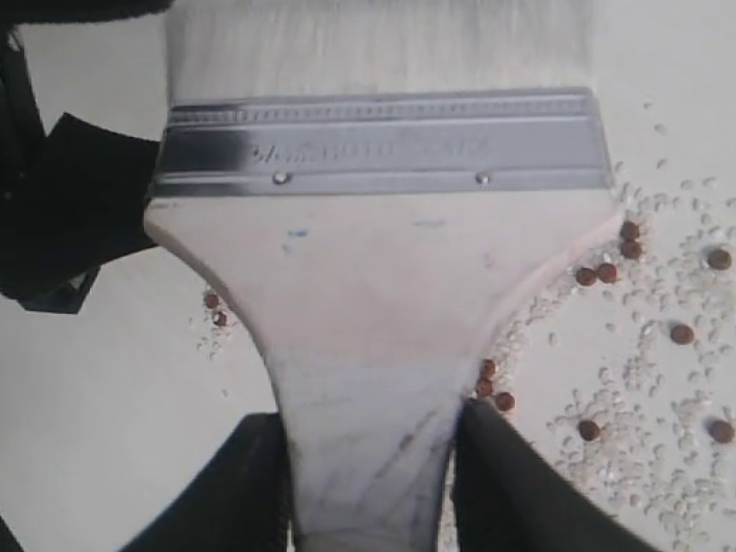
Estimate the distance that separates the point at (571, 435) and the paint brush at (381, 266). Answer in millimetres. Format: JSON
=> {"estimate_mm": 203}
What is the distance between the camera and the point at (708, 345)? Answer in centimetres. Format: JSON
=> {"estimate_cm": 26.3}
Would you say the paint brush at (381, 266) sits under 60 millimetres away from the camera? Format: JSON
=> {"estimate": false}
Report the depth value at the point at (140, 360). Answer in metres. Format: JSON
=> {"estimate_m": 0.407}
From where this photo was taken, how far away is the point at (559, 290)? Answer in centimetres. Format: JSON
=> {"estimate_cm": 29.1}
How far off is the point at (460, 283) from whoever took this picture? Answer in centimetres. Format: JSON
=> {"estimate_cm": 11.0}
